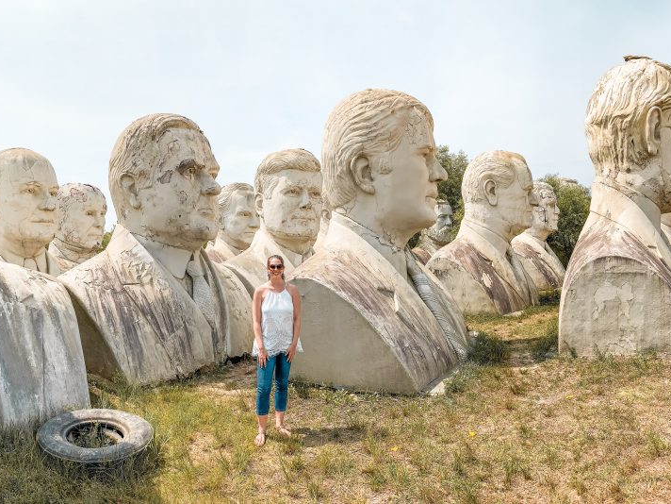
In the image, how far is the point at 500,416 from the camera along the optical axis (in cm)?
456

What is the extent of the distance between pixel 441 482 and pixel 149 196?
3.92 metres

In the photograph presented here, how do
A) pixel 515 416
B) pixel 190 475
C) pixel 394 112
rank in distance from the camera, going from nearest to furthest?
pixel 190 475 → pixel 515 416 → pixel 394 112

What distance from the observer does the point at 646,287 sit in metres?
5.52

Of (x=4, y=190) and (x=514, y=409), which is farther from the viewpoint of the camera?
(x=4, y=190)

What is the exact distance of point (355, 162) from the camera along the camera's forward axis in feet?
18.8

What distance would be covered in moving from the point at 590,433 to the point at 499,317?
517 centimetres

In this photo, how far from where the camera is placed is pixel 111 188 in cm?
628

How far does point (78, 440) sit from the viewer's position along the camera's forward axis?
12.1ft

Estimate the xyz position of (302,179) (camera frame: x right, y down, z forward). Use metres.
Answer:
(-0.49, -1.04, 9.23)

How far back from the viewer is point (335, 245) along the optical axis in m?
5.73

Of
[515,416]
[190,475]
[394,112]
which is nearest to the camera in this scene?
[190,475]

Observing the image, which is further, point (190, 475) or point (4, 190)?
point (4, 190)

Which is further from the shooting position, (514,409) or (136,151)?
(136,151)

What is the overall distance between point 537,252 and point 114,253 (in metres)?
9.98

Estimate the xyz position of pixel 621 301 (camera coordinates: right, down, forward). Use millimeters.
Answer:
(2445, 424, 5622)

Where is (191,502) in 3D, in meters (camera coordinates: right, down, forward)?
(-0.74, 1.29, 3.27)

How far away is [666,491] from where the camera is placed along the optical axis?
3365 mm

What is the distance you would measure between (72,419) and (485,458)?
247cm

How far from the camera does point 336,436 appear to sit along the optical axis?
429cm

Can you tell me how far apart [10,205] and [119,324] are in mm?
3150

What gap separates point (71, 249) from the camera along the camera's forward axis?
10483 millimetres

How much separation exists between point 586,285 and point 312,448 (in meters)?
2.99
